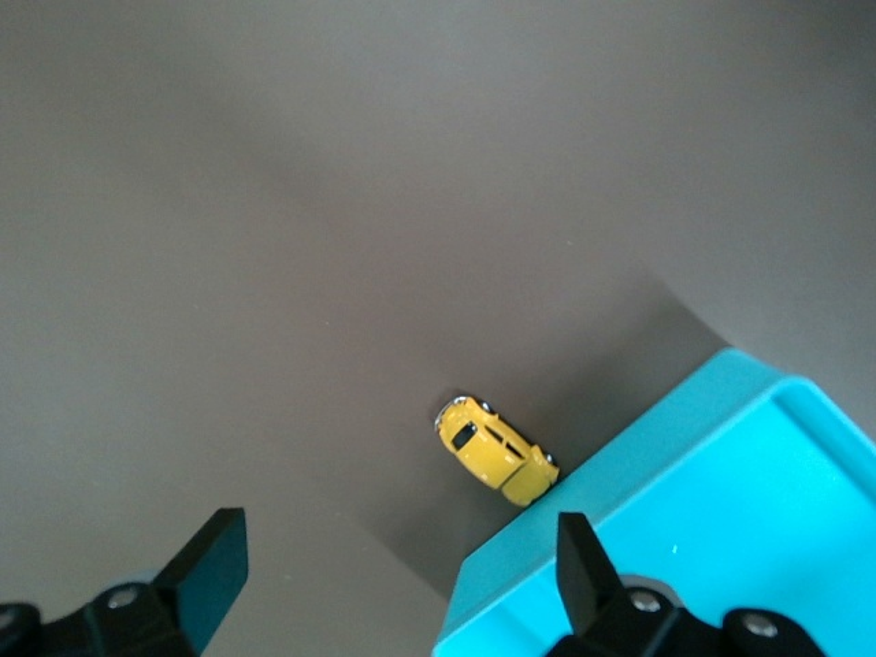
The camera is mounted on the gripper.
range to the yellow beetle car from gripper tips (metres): 0.256
